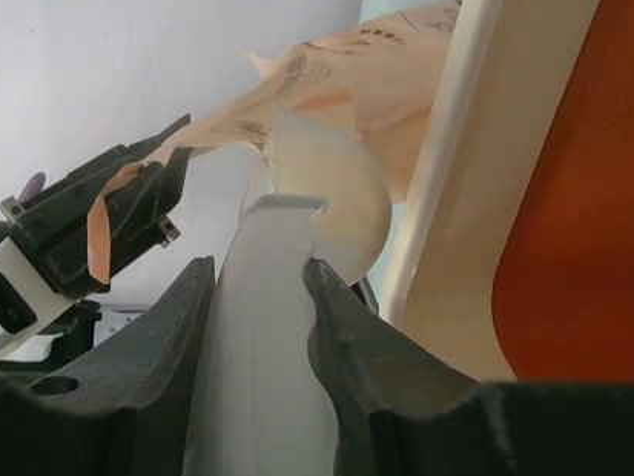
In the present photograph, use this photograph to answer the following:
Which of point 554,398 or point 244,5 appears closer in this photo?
point 554,398

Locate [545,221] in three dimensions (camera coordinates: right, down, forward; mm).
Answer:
(102, -8, 277)

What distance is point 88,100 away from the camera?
0.852 metres

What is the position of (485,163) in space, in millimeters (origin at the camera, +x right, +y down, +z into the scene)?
(66, -30, 241)

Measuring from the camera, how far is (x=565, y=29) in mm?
218

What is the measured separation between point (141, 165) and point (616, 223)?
24.9 centimetres

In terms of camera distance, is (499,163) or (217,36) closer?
(499,163)

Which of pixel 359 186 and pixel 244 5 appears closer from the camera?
pixel 359 186

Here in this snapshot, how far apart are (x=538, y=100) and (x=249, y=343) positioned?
16.9 cm

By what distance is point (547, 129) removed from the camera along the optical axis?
0.808ft

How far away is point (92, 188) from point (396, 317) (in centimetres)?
20.4

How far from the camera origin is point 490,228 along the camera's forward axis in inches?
10.57

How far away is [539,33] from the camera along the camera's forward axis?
0.696ft

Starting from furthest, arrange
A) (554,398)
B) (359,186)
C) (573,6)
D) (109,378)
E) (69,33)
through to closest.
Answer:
(69,33)
(573,6)
(359,186)
(109,378)
(554,398)

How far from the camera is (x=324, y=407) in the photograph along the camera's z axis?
100mm

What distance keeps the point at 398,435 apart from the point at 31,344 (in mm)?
542

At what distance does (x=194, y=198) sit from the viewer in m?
0.997

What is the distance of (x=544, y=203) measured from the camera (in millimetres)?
271

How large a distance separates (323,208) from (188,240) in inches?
35.62

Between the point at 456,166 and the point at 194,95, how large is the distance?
718 millimetres

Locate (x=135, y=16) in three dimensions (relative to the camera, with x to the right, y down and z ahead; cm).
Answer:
(-25.1, -30.8, 79.6)

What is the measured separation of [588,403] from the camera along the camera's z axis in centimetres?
3.5

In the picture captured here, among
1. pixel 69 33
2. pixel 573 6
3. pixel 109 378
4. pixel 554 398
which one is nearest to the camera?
pixel 554 398
